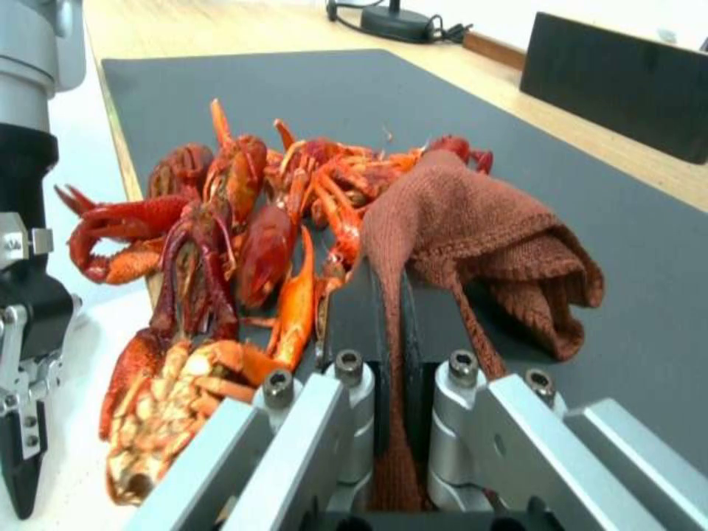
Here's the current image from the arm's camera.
| measured depth of the towel at x=472, y=235 | 13.9 cm |
| the shrimp at x=267, y=247 distance from lens | 17.3 cm |
| camera range to the point at x=147, y=248 | 18.8 cm |
